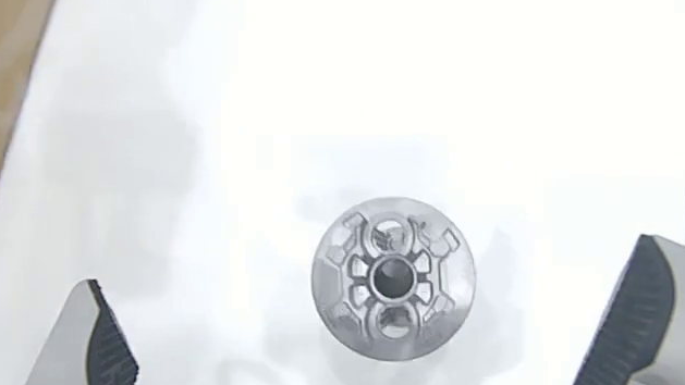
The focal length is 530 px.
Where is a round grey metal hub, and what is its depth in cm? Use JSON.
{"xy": [392, 268], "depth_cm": 18.8}
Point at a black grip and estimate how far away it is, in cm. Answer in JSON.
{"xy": [635, 323], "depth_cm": 8.9}
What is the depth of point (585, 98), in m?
0.240
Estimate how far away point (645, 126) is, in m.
0.237
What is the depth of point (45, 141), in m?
0.269
